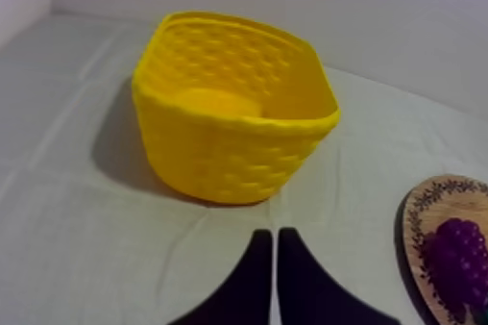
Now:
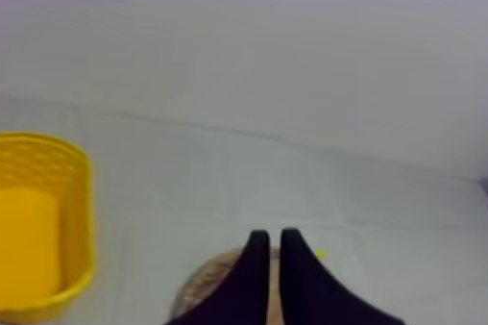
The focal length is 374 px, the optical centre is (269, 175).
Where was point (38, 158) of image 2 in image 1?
[249, 52]
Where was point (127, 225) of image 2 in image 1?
[333, 142]
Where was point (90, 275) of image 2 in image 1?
[332, 116]
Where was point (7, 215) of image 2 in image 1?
[202, 109]
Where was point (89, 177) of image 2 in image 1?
[314, 57]
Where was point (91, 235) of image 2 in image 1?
[327, 90]
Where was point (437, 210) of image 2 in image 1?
out of view
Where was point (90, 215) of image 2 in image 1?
[322, 79]
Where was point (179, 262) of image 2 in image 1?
[391, 180]
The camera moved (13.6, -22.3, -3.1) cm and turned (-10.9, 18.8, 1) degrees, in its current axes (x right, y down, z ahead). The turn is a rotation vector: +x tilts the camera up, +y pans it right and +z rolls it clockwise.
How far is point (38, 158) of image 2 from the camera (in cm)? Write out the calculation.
Match in image 1: (249, 52)
Lens distortion: too large to triangulate
Depth by eye ≈ 43.4 cm
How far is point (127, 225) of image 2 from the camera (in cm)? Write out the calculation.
Match in image 1: (333, 142)
Lens distortion: too large to triangulate
Depth by eye ≈ 53.8 cm
